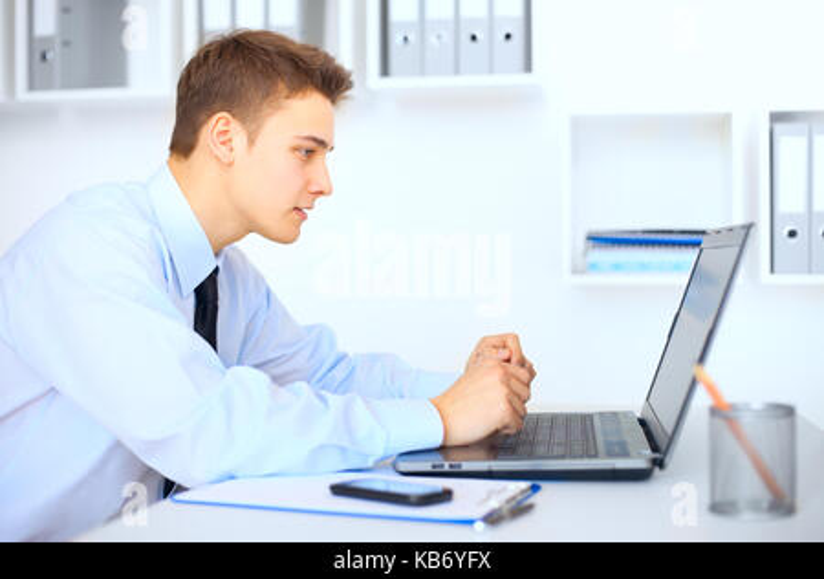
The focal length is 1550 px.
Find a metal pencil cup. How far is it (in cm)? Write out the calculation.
Pixel: (753, 462)
Edges: (751, 519), (753, 405)
Span in the image = √((753 - 751)² + (519 - 405)²) = 114 px
True span ≈ 9.4 cm
Depth = focal length × true span / span in the image = 1550 × 9.4 / 114 = 127.8 cm
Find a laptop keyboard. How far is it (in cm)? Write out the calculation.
Pixel: (552, 436)
Edges: (498, 444), (594, 433)
Span in the image = √((594 - 498)² + (444 - 433)²) = 97 px
True span ≈ 10.3 cm
Depth = focal length × true span / span in the image = 1550 × 10.3 / 97 = 164.6 cm
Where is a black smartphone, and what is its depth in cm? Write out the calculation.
Pixel: (392, 491)
Edges: (330, 486), (451, 495)
Span in the image = √((451 - 330)² + (495 - 486)²) = 121 px
True span ≈ 10.8 cm
Depth = focal length × true span / span in the image = 1550 × 10.8 / 121 = 138.3 cm
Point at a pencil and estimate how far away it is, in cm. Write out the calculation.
Pixel: (740, 435)
Edges: (696, 367), (782, 501)
Span in the image = √((782 - 696)² + (501 - 367)²) = 159 px
True span ≈ 13.2 cm
Depth = focal length × true span / span in the image = 1550 × 13.2 / 159 = 128.7 cm
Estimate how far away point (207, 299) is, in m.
1.86
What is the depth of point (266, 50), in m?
1.93
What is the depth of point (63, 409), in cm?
172.6
